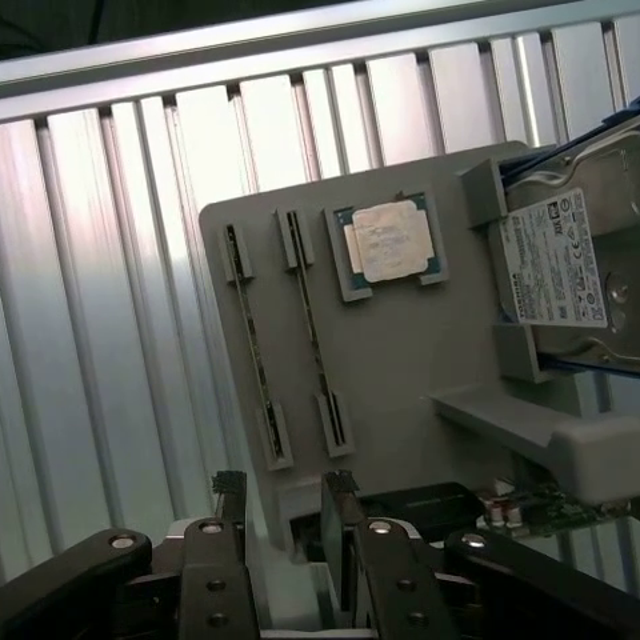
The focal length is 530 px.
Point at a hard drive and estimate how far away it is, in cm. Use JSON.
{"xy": [588, 243], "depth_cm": 22.6}
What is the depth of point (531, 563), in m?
0.092
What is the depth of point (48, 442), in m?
0.321
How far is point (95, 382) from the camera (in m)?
0.321
